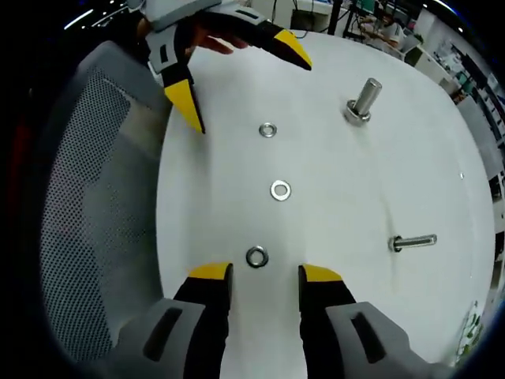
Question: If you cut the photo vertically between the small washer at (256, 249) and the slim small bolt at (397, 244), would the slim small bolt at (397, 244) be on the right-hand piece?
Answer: yes

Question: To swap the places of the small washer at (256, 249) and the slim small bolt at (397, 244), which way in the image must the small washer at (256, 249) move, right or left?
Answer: right

